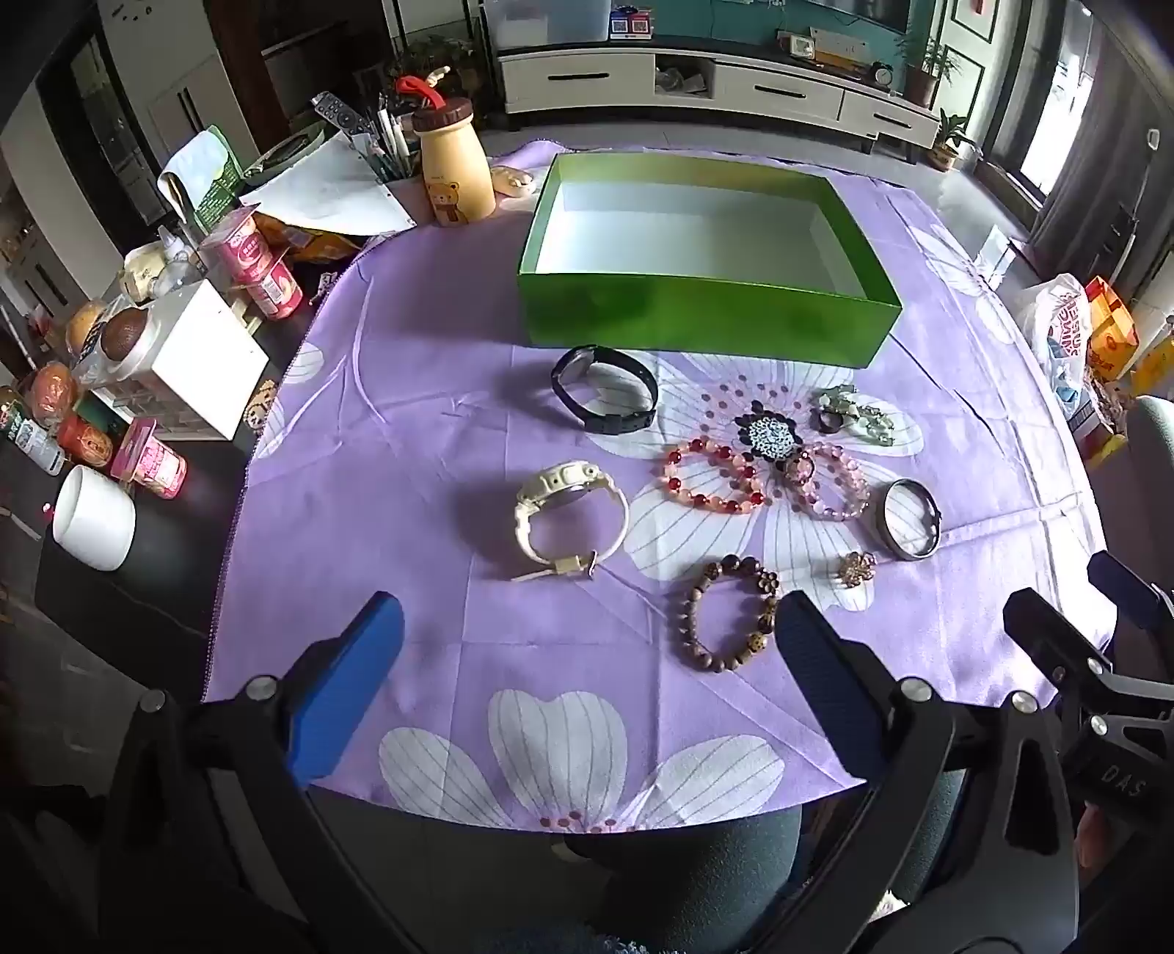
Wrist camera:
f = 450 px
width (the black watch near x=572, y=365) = 0.07 metres.
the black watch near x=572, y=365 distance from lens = 0.31 metres.
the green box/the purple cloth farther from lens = The green box.
